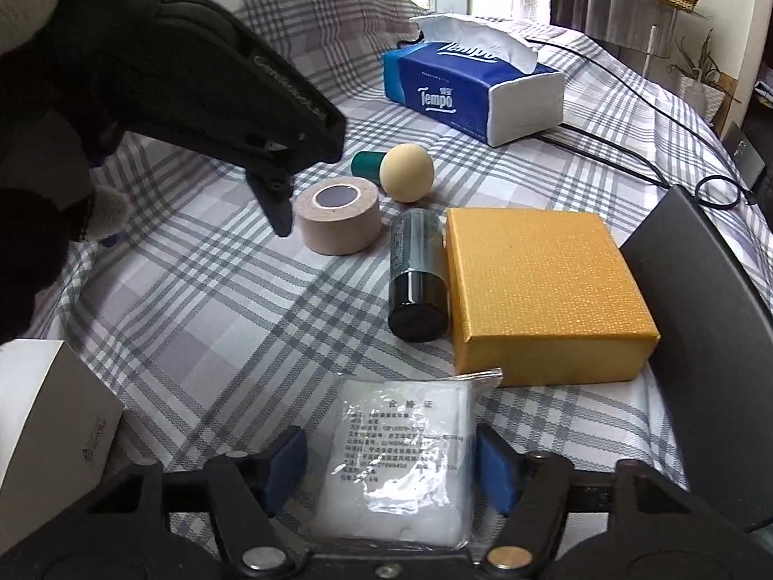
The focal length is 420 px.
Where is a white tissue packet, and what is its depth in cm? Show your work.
Location: (399, 471)
Endpoints: (330, 455), (471, 464)
Size in the image = sqrt((471 - 330)^2 + (464 - 455)^2) = 141 px
Actual size ≈ 4.3 cm
Distance from the camera = focal length * actual size / size in the image = 420 * 4.3 / 141 = 12.8 cm
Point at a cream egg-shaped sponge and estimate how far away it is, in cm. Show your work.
Location: (408, 169)
Endpoints: (379, 172), (434, 172)
Size in the image = 434 - 379 = 55 px
Actual size ≈ 3.4 cm
Distance from the camera = focal length * actual size / size in the image = 420 * 3.4 / 55 = 26.0 cm
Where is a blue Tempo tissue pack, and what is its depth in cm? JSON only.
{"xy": [467, 88], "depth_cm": 29.5}
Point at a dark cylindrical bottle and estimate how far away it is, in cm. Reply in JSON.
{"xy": [417, 290], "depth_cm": 17.9}
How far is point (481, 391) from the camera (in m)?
0.17
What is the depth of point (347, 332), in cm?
19.9
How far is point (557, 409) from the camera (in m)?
0.16
